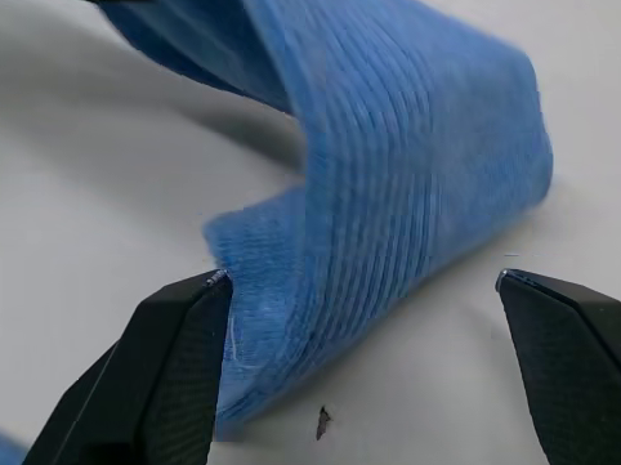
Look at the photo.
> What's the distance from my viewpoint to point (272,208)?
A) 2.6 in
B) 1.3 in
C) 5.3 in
C) 5.3 in
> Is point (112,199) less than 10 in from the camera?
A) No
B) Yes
B) Yes
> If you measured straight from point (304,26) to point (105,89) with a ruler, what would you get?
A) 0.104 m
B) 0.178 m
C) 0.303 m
A) 0.104 m
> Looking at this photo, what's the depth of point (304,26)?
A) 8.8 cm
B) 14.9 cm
A) 8.8 cm
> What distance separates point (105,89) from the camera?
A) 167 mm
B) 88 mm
A) 167 mm
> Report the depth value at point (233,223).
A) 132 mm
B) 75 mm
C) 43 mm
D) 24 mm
A) 132 mm
